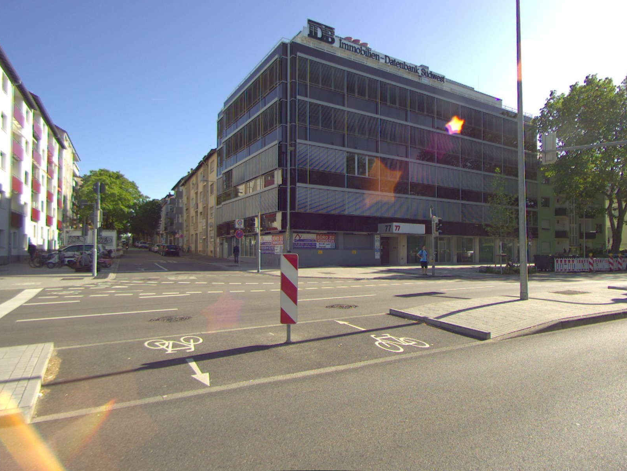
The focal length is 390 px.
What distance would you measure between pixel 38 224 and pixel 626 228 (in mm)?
84443

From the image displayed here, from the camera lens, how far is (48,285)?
1380 centimetres

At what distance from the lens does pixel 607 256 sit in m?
32.1

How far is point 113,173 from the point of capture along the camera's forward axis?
242 feet

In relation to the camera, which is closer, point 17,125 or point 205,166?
point 17,125

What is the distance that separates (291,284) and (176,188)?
70566 mm

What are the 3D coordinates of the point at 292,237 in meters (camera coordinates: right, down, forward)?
(-1.63, 0.14, 30.66)

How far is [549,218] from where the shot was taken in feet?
162

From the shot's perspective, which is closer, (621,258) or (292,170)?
(292,170)

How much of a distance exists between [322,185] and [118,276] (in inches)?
687

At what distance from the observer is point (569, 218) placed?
171 feet

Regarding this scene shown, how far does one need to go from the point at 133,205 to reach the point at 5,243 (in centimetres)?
3359

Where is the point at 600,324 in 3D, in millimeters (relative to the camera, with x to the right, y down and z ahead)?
(5371, 1601, 7100)

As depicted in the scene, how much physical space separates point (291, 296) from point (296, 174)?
24.8 m

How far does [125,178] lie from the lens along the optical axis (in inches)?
3072

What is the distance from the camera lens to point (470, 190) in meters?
40.8

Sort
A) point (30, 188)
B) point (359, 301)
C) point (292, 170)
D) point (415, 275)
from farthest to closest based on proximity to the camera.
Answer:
1. point (30, 188)
2. point (292, 170)
3. point (415, 275)
4. point (359, 301)

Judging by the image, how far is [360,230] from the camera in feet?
109

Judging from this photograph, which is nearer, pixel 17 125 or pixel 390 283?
pixel 390 283

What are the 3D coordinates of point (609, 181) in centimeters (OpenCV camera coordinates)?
(2842, -497, 3655)

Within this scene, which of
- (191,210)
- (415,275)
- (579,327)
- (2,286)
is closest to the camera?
(579,327)

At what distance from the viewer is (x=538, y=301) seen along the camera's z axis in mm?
8561

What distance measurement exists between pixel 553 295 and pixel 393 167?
2900 cm
